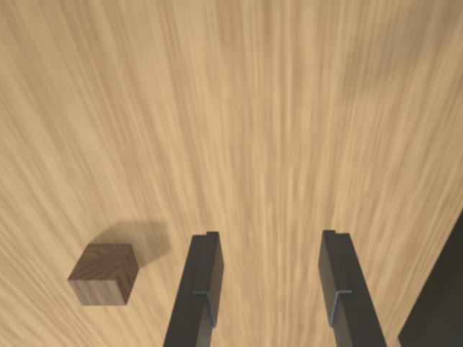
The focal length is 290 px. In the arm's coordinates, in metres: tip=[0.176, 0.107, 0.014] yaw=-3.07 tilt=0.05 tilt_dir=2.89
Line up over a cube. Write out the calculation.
Cube: at (104, 275)
Spot straight below the gripper: (263, 167)
Error right in the picture ≈ -0.118 m
Error up in the picture ≈ -0.069 m
Picture right, in the arm's axes = (cos(yaw), sin(yaw)) = (cos(-3.07), sin(-3.07)) = (-0.997, -0.072)
Picture up, in the arm's axes = (-sin(yaw), cos(yaw)) = (0.072, -0.997)
Move = error right × picture right + error up × picture up = -0.118 × (-0.997, -0.072) + (-0.069) × (0.072, -0.997) = (0.113, 0.077) m
Goal = tip + move = (0.176, 0.107) + (0.113, 0.077) = (0.289, 0.184) m
Distance to move = √(0.113² + 0.077²) = 0.137 m
Already lined up (within 0.02 m)? 0.137 ≥ 0.02, so no
